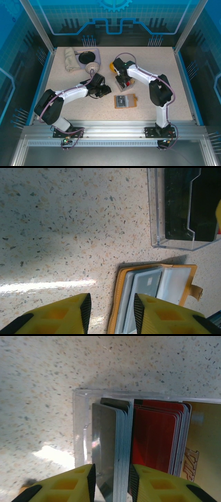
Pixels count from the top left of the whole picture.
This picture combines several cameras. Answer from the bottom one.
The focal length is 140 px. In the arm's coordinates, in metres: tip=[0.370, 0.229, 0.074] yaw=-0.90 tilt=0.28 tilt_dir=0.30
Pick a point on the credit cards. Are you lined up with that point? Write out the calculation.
Credit cards: at (121, 432)
Going straight down, the gripper lands at: (112, 465)
Offset right in the image ~ 0.007 m
Offset up in the image ~ 0.025 m
Image right, in the arm's axes = (cos(yaw), sin(yaw)) = (cos(-0.90), sin(-0.90)) = (0.622, -0.783)
Image up, in the arm's axes = (-sin(yaw), cos(yaw)) = (0.783, 0.622)
Move = offset right * image right + offset up * image up = 0.007 * (0.622, -0.783) + 0.025 * (0.783, 0.622) = (0.024, 0.010) m
Target = tip + move = (0.370, 0.229) + (0.024, 0.010) = (0.394, 0.239) m
Distance to move = sqrt(0.024**2 + 0.010**2) = 0.026 m
Lined up (within 0.02 m)? 0.026 >= 0.02, so no
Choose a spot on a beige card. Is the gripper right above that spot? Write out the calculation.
Beige card: at (203, 443)
Going straight down, the gripper lands at: (112, 465)
Offset right in the image ~ 0.066 m
Offset up in the image ~ 0.017 m
Image right, in the arm's axes = (cos(yaw), sin(yaw)) = (cos(-0.90), sin(-0.90)) = (0.622, -0.783)
Image up, in the arm's axes = (-sin(yaw), cos(yaw)) = (0.783, 0.622)
Move = offset right * image right + offset up * image up = 0.066 * (0.622, -0.783) + 0.017 * (0.783, 0.622) = (0.054, -0.041) m
Target = tip + move = (0.370, 0.229) + (0.054, -0.041) = (0.424, 0.188) m
Distance to move = sqrt(0.054**2 + (-0.041)**2) = 0.068 m
Lined up (within 0.02 m)? 0.068 >= 0.02, so no
